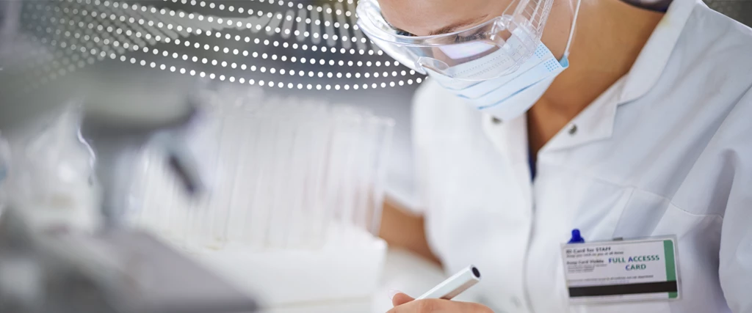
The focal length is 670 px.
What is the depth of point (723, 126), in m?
0.483
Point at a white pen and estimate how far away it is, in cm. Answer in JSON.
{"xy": [454, 284], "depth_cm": 49.9}
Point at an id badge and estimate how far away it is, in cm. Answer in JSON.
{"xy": [622, 270], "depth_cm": 51.6}
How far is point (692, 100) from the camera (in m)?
0.511
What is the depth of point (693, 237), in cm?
50.5
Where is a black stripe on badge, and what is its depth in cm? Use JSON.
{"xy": [624, 289], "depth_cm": 51.7}
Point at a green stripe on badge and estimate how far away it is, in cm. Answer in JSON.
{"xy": [670, 264], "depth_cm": 50.6}
